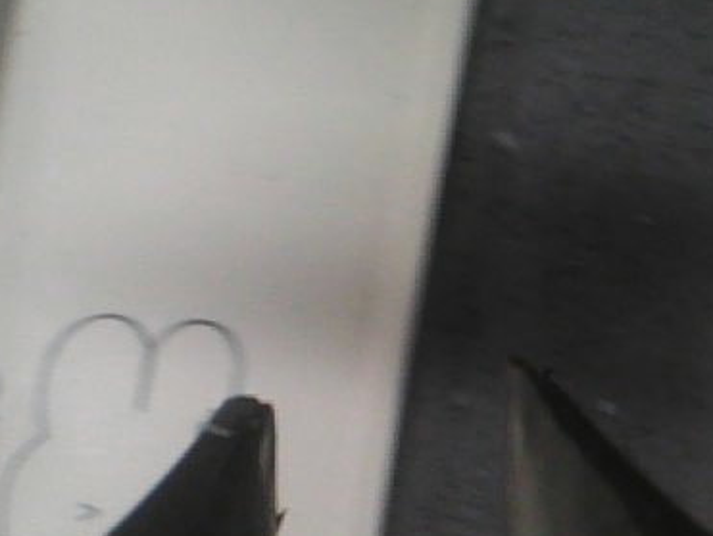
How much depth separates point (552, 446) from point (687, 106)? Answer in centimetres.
15.0 cm
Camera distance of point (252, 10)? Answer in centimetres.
23.3 cm
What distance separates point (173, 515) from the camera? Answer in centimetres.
8.6 cm
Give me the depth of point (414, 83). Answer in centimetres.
23.7 cm
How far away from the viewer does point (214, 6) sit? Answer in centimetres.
23.2 cm
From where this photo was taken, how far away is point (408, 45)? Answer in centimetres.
23.7 cm
